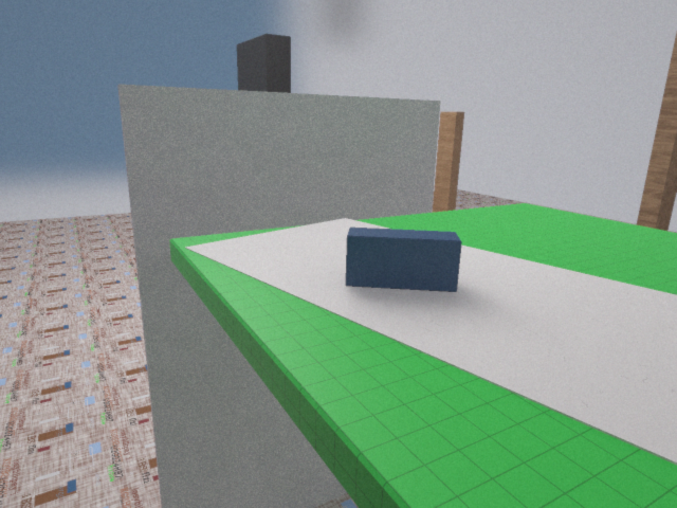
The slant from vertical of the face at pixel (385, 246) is 0°.
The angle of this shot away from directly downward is 74°.
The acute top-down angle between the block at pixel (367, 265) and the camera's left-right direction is 5°.
